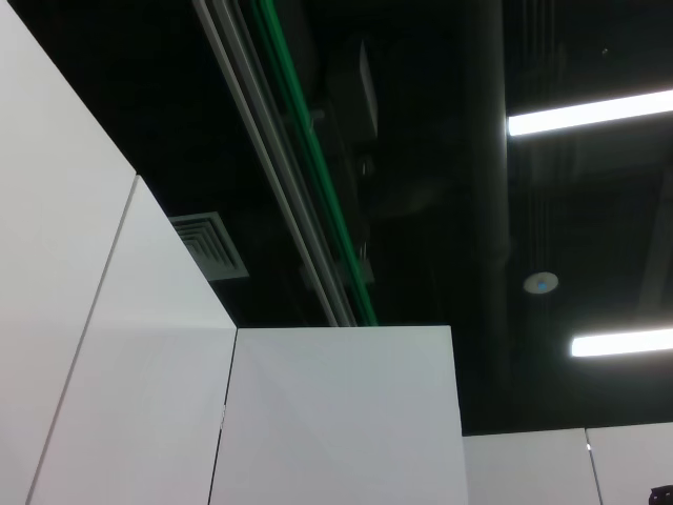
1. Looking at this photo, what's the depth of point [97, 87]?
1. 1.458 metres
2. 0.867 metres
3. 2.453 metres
3
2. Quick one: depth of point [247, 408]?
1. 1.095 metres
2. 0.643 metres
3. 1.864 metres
1
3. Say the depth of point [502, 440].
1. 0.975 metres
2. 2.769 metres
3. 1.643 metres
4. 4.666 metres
3
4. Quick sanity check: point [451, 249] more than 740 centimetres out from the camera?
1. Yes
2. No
2
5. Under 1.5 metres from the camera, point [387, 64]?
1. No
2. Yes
1
